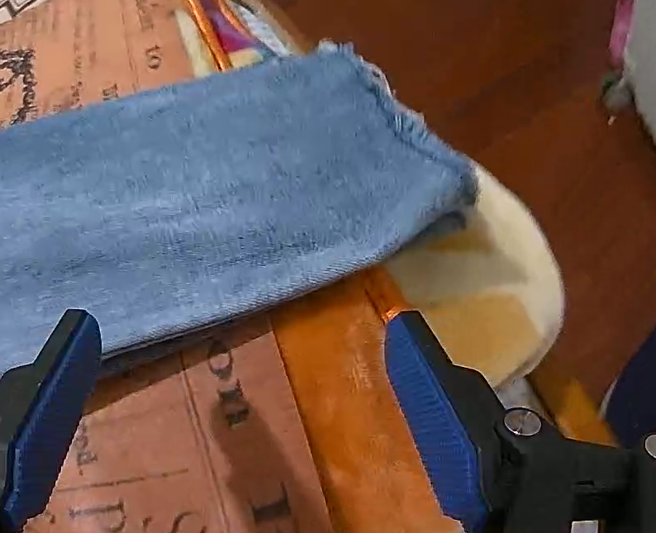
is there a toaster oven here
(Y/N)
N
Depth of the spot at pixel <331, 315> from the viewer (mm)? Answer in a sentence.
It's 170 mm away.
Is the spot at pixel <13, 91> at a shallower depth than the spot at pixel <474, 440>? (Y/N)
N
Find the pants. Give the pixel, then the depth in mm.
<57, 226>, 174 mm
